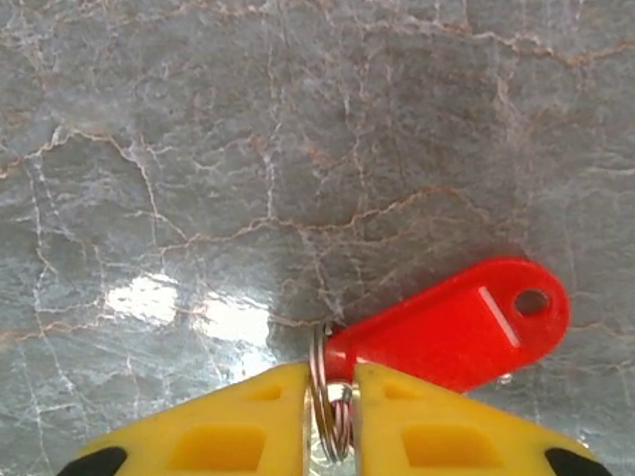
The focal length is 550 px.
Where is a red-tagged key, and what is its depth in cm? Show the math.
Position in the image: (485, 323)
Edges: (425, 292), (471, 387)
Size in pixels = sqrt((471 - 425)^2 + (387 - 292)^2) = 106 px
True size ≈ 2.0 cm
Distance from the camera = focal length * true size / size in pixels = 550 * 2.0 / 106 = 10.4 cm
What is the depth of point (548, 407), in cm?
10.4
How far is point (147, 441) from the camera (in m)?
0.066
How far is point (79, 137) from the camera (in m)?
0.107
